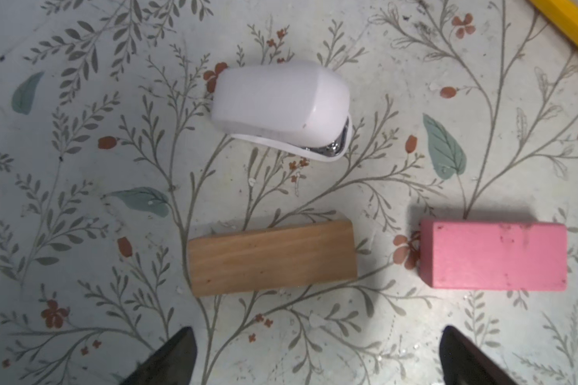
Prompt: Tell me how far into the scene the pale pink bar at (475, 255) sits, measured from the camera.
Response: Estimated at 11.6 centimeters.

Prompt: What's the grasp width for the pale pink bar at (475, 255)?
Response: That'd be about 2.8 centimeters.

